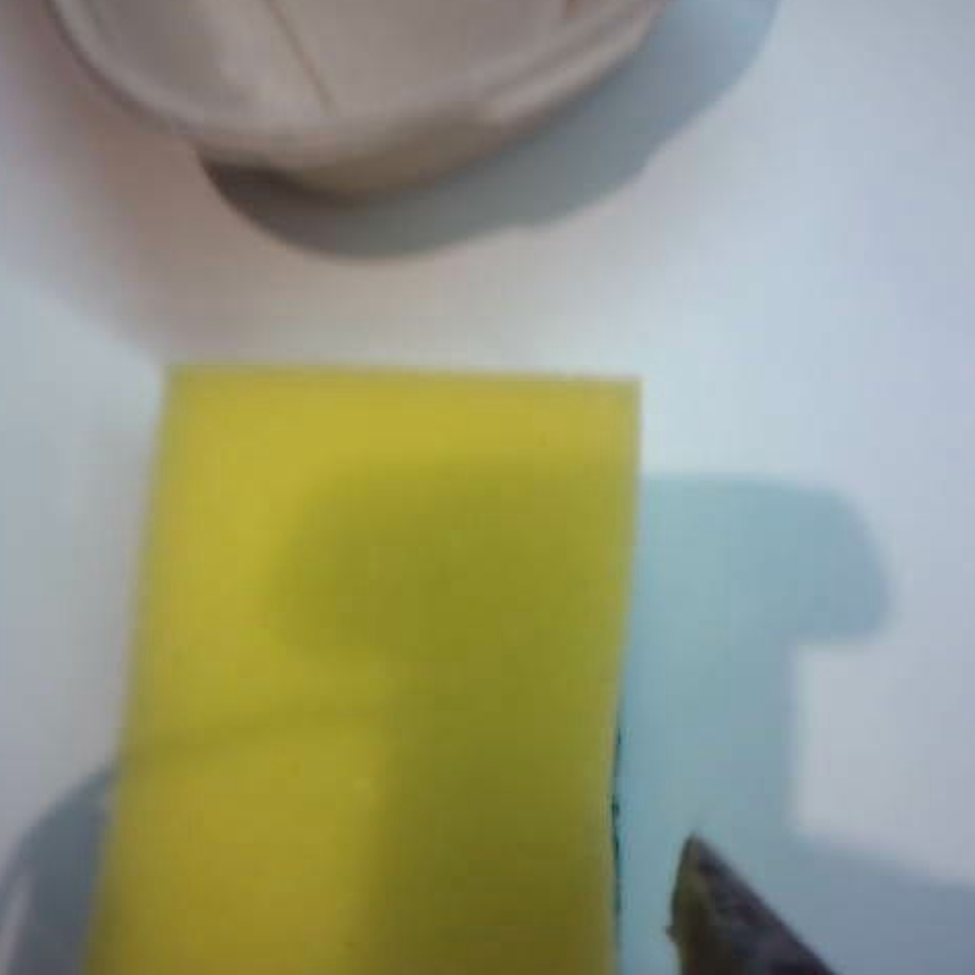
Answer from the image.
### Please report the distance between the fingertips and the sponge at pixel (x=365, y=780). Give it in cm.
2.4 cm.

